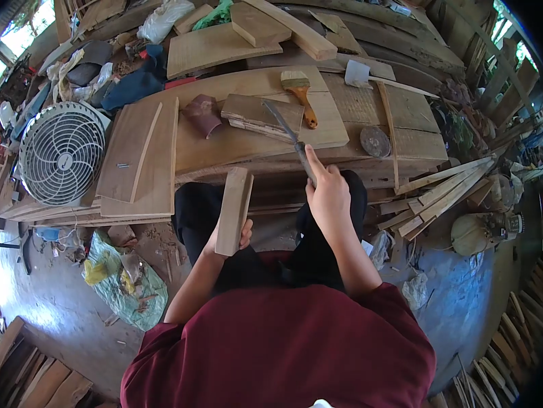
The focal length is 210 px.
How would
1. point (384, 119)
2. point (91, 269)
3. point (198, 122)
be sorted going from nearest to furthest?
point (198, 122), point (384, 119), point (91, 269)

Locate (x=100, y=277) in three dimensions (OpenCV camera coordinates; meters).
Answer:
(-1.124, 0.485, 0.972)

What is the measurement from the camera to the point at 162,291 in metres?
0.978

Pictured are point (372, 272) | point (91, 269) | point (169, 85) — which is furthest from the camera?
point (91, 269)

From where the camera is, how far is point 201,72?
20.43 inches

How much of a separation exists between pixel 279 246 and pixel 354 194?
61.6cm

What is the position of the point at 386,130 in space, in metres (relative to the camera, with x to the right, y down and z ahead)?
(0.347, -0.218, 0.528)

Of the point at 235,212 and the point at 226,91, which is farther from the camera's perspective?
the point at 226,91

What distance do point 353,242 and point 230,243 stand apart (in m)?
0.228

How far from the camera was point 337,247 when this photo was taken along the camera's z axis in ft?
1.157

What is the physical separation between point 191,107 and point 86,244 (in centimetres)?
134.1

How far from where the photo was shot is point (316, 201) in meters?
0.357

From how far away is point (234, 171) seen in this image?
38.9cm

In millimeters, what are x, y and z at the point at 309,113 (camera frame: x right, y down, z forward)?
(94, -217, 467)

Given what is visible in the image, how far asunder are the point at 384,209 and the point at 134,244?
145.5cm

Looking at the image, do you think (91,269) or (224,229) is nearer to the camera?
(224,229)

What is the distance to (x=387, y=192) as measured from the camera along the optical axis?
2.917ft

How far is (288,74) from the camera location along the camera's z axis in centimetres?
48.0

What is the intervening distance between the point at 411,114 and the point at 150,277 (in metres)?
1.449

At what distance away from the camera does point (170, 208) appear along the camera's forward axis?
1.280ft

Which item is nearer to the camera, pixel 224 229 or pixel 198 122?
pixel 224 229

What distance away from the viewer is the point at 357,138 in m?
0.514

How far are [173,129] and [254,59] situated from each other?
0.300 metres
